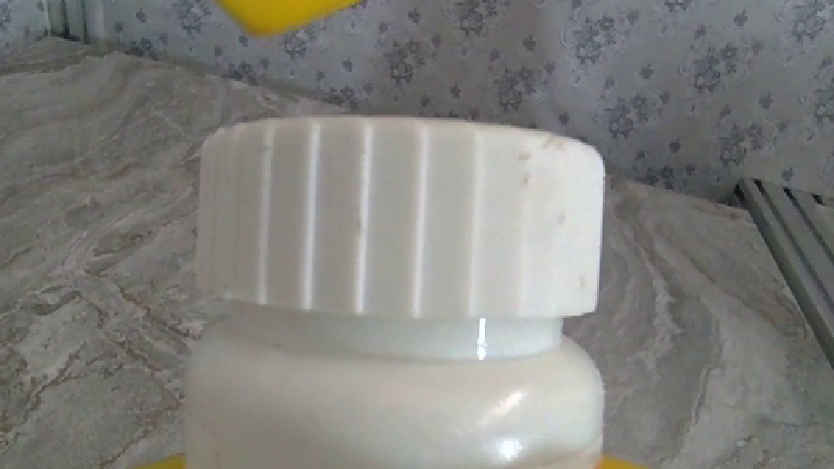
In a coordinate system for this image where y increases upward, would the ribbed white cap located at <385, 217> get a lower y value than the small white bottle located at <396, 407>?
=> no
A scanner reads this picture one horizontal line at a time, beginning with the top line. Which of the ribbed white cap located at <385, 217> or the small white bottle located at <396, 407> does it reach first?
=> the ribbed white cap
